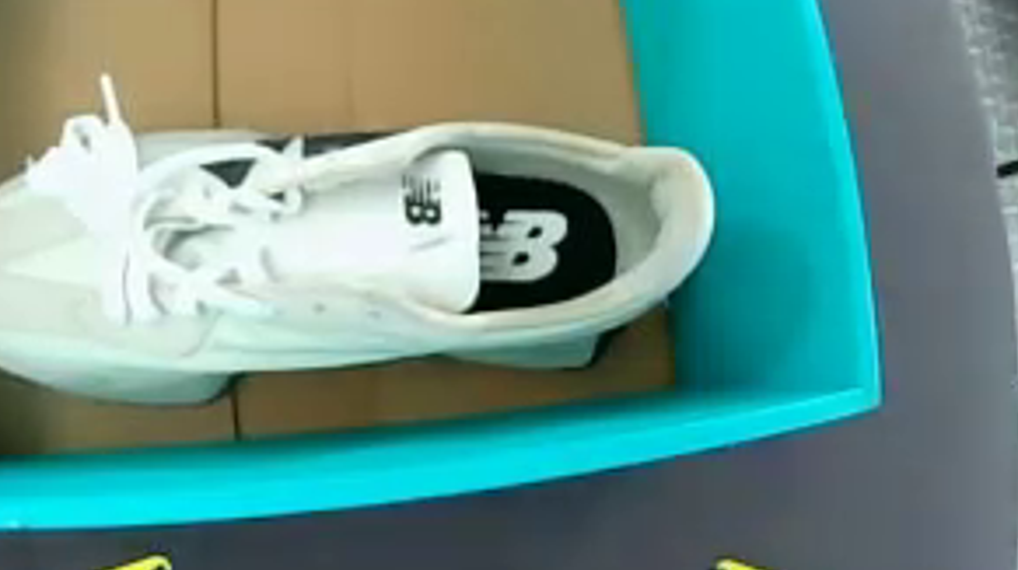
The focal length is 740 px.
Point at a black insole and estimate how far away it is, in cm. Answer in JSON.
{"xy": [547, 236], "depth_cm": 27.3}
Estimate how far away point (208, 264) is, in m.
0.227
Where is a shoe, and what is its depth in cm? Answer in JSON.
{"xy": [152, 267], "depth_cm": 22.2}
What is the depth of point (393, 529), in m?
0.322
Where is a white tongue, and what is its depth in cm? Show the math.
Position in the image: (400, 232)
Edges: (253, 232), (477, 232)
Apparent size = 477 - 253 = 224 px
True size ≈ 7.1 cm
Distance = focal length × true size / apparent size = 740 × 7.1 / 224 = 23.5 cm
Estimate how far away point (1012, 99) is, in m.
1.471
